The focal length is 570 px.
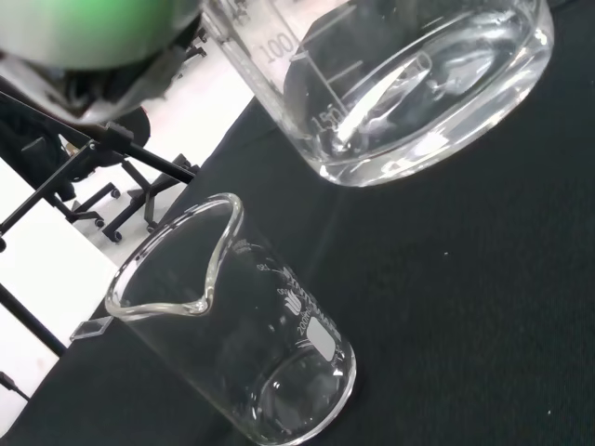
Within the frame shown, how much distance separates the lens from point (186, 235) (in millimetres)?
261

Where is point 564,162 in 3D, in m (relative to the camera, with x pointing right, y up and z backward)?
(0.132, 0.031, -0.285)

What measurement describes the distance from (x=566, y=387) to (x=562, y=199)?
101 mm

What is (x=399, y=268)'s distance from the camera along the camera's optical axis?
11.74 inches

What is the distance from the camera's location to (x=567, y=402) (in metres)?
0.194

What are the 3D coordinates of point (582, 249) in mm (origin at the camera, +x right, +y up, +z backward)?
(118, -11, -238)

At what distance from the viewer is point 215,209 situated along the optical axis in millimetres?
251

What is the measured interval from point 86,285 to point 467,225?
201.3cm

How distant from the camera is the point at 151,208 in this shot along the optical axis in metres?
2.703

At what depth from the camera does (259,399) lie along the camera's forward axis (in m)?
0.245

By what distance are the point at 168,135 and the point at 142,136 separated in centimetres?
109.1

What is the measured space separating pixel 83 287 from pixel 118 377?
1827 millimetres

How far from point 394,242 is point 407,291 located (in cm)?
4.2

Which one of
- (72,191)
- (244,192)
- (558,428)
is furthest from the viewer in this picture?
(72,191)

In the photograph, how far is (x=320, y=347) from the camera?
9.57 inches

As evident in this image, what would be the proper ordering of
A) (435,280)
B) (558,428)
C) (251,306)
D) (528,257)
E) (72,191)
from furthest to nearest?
(72,191) → (435,280) → (528,257) → (251,306) → (558,428)

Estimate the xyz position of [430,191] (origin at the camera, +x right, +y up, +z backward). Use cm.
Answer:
(7.7, 1.9, -33.3)

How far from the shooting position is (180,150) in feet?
10.410

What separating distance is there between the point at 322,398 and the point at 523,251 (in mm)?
111

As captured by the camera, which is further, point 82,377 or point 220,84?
point 220,84

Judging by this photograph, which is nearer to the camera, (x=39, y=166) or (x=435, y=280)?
(x=435, y=280)

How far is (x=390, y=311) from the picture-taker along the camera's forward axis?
27.8cm

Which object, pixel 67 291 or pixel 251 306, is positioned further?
pixel 67 291
